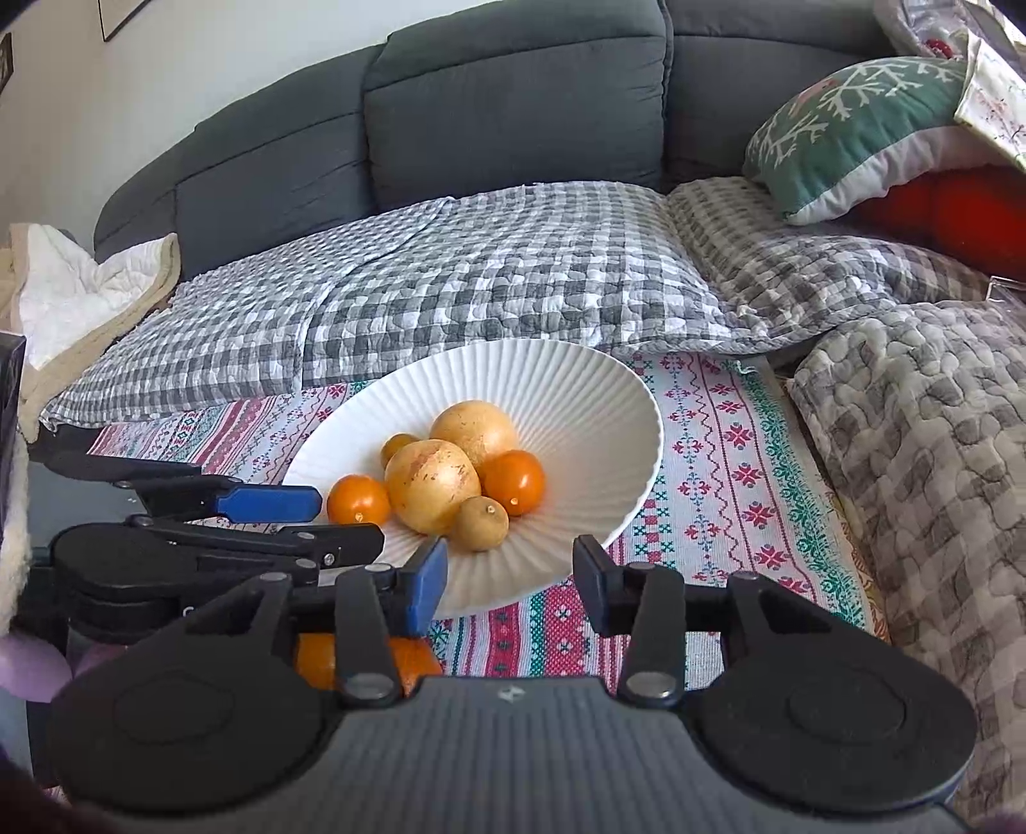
Can you estimate how far the patterned cloth at (x=910, y=401) is from the orange tomato at (x=511, y=476)? Answer in inches. 8.5 inches
will need to grip the small tan fruit at (x=482, y=522), how wide is it
Answer in inches. 1.0 inches
Please report the distance between the lens and the small tan fruit at (x=482, y=522). Answer in inches. 8.4 inches
